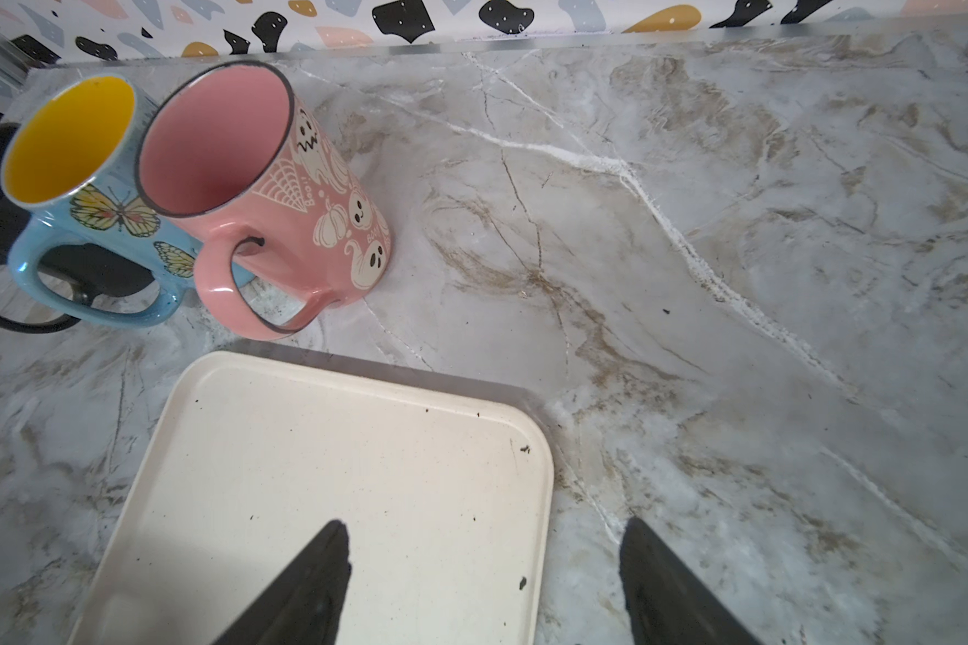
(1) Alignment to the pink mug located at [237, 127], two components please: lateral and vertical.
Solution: 13.7 cm to the left, 8.7 cm up
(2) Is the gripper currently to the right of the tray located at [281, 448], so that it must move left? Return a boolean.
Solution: true
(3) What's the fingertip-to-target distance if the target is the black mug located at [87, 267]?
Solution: 36.3 cm
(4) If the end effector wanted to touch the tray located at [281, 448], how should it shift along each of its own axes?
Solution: 13.2 cm to the left, 9.2 cm down, 12.7 cm forward
